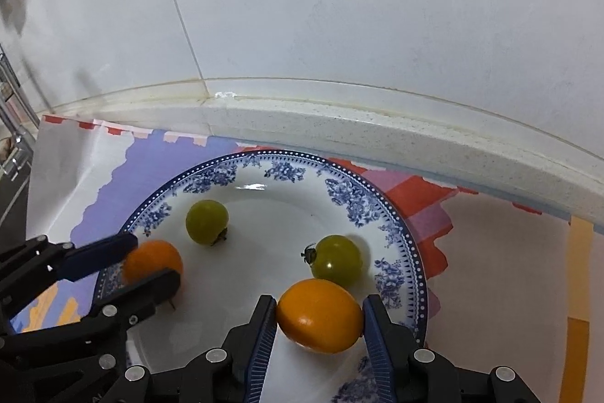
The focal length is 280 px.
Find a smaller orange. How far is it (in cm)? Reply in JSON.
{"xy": [154, 255], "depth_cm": 13.9}
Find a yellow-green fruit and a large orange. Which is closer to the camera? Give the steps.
Yellow-green fruit: at (207, 218), depth ≈ 16.3 cm
Large orange: at (319, 315), depth ≈ 10.5 cm
Compare the depths: 10.5 < 16.3
Closer to the camera: large orange
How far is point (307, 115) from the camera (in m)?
0.185
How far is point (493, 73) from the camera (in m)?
0.120
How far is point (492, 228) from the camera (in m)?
0.159
